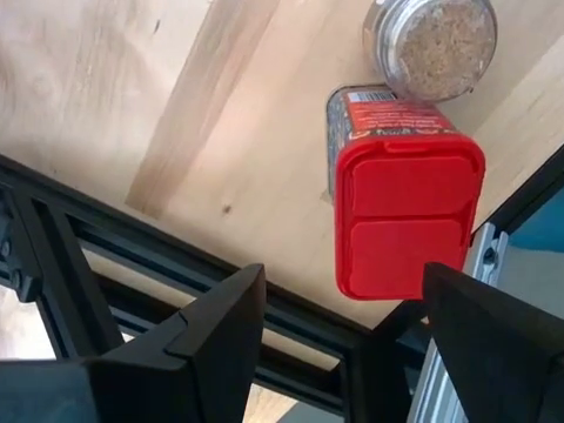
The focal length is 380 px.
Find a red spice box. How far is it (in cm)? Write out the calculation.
Pixel: (407, 163)
Endpoints: (331, 194), (479, 190)
Apparent size = √((479 - 331)² + (194 - 190)²) = 148 px
Physical size ≈ 4.8 cm
Depth = focal length × physical size / apparent size = 380 × 4.8 / 148 = 12.3 cm
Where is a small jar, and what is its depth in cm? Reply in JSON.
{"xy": [430, 37], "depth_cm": 12.0}
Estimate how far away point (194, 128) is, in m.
0.20
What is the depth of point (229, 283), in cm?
8.8
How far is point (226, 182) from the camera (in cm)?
21.3
